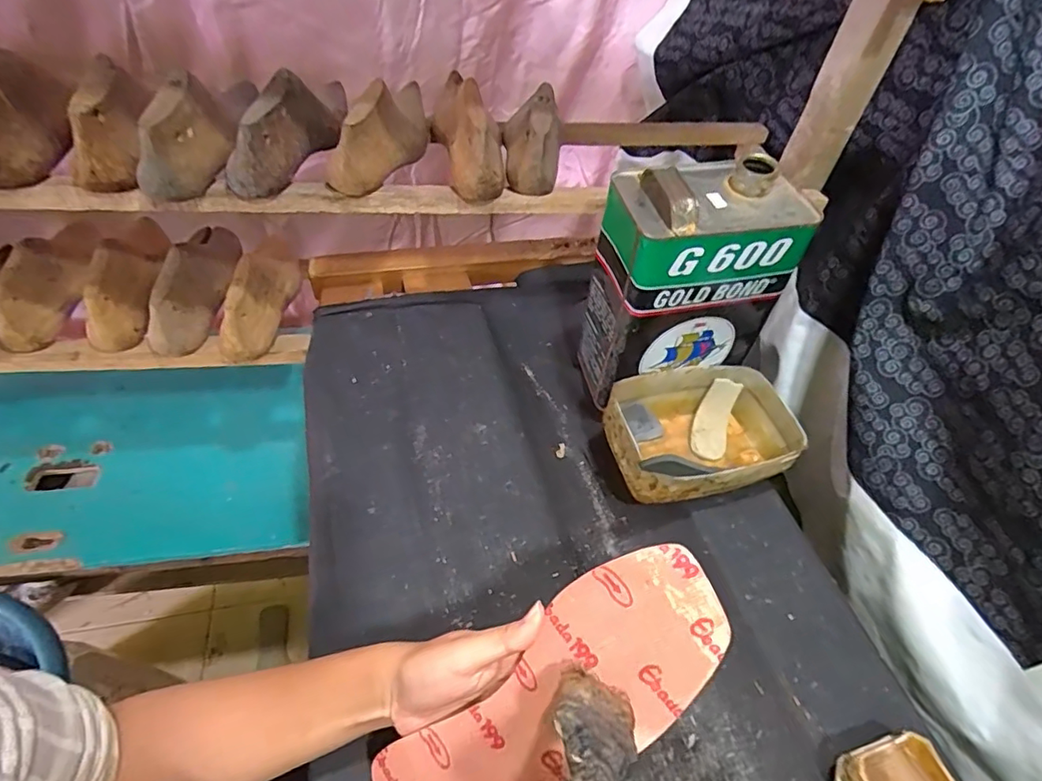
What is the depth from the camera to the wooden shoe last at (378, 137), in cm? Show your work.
Edge pixels: (375, 78), (375, 191)
Real size across the line of sight ≈ 11.6 cm
Size in pixels = 191 - 78 = 113 px
Focal length ≈ 550 px
Depth = focal length * real size / size in pixels = 550 * 11.6 / 113 = 56.5 cm
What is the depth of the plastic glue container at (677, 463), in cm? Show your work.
Edge pixels: (605, 434), (806, 435)
Real size across the line of sight ≈ 20.6 cm
Size in pixels = sqrt((806 - 605)^2 + (435 - 434)^2) = 201 px
Depth = focal length * real size / size in pixels = 550 * 20.6 / 201 = 56.4 cm
